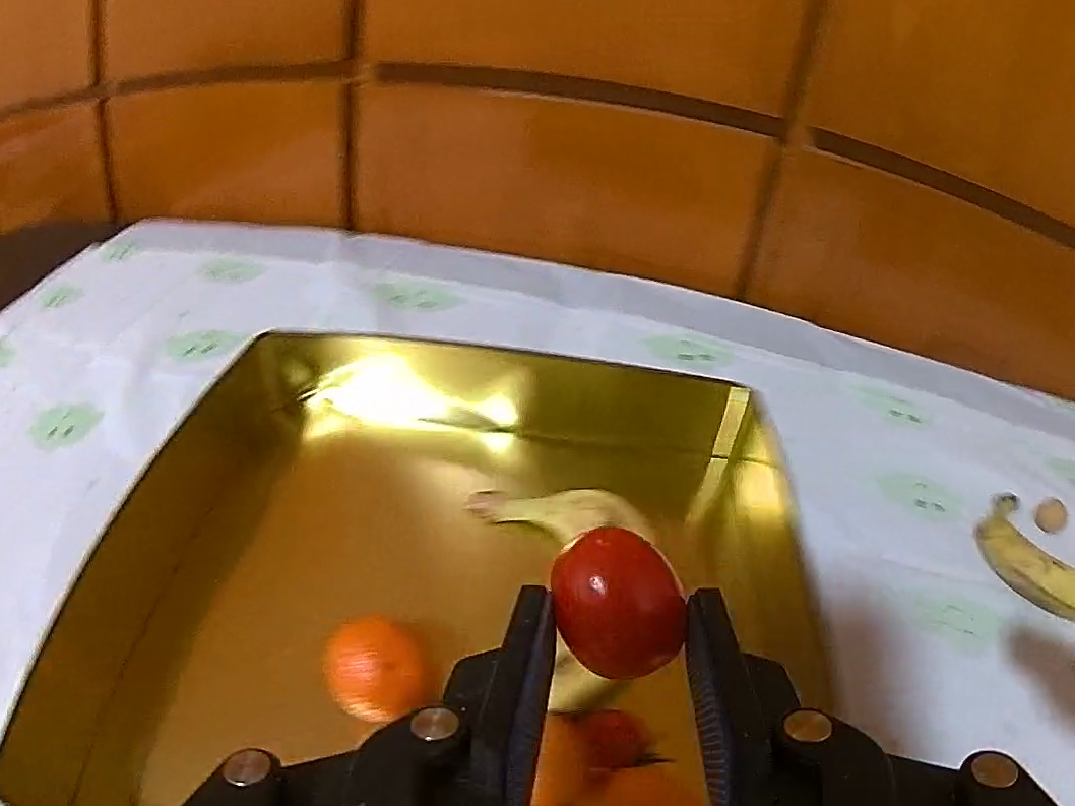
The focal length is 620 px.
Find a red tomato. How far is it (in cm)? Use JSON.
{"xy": [619, 605], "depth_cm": 11.5}
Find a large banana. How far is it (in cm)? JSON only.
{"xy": [1048, 582], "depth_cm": 29.5}
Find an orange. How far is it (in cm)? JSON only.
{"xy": [376, 670], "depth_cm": 18.9}
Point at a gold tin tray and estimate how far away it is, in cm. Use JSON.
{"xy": [303, 500], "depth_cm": 28.2}
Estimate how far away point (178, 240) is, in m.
0.490
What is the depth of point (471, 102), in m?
0.457
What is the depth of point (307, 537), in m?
0.265
